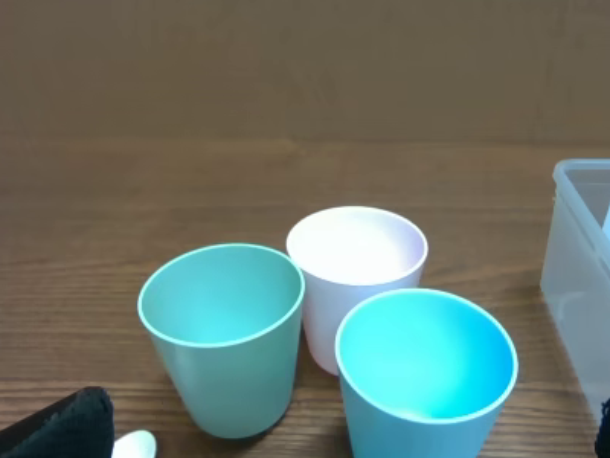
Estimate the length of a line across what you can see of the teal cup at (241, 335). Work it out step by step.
Physical size ≈ 10.0 cm
Endpoints: (197, 249), (282, 415)
Size in pixels = √((282 - 197)² + (415 - 249)²) = 186 px
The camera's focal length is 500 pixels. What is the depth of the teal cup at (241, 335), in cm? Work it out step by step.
Distance = focal length · physical size / size in pixels = 500 · 10.0 / 186 = 26.9 cm
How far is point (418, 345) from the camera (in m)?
0.254
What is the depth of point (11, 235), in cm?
41.7
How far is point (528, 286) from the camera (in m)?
0.381
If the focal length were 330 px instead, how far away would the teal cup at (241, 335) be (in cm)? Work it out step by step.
Distance = focal length · physical size / size in pixels = 330 · 10.0 / 186 = 17.7 cm
